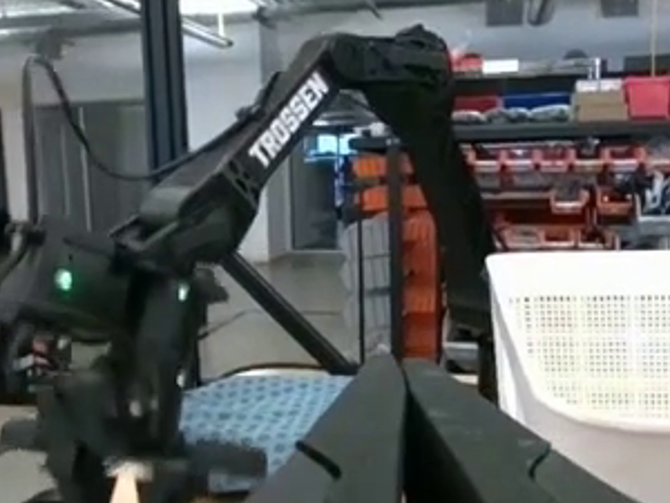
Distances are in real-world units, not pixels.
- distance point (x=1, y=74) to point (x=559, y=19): 12.3 ft
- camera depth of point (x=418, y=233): 8.9 ft
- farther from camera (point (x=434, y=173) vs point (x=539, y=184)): point (x=539, y=184)
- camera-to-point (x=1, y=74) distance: 16.1 ft
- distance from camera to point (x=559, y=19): 15.4 ft
